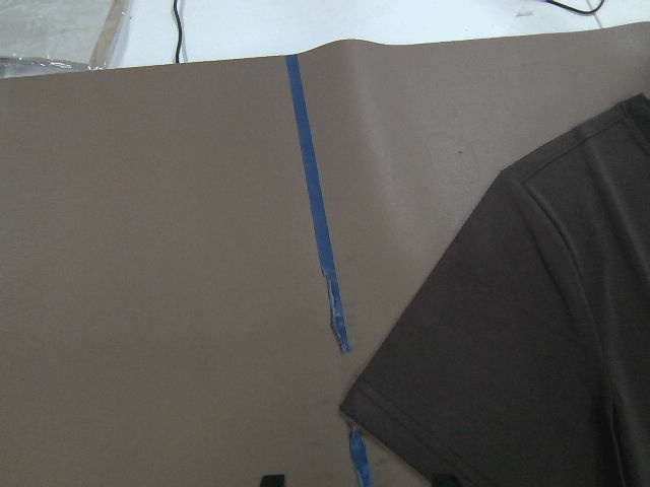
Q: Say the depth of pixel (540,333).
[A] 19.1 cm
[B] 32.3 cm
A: B
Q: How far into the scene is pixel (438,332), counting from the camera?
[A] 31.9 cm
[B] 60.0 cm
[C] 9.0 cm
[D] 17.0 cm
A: A
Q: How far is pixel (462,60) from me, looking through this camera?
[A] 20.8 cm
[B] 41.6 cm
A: B
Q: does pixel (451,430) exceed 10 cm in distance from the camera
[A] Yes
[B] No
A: A
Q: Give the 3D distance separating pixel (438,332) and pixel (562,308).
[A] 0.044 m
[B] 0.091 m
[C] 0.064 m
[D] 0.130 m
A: B
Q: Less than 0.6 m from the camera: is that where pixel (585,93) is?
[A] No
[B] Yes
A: B
